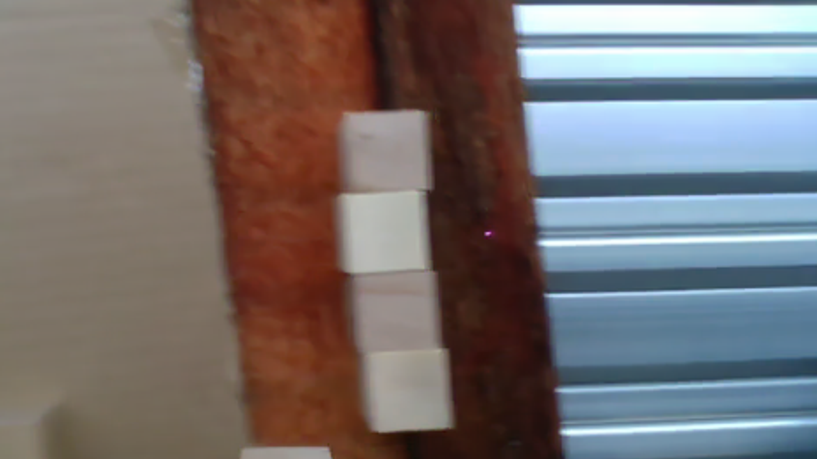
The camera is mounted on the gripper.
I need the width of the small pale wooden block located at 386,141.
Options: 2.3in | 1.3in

1.3in

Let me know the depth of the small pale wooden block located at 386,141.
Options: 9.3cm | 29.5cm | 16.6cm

29.5cm

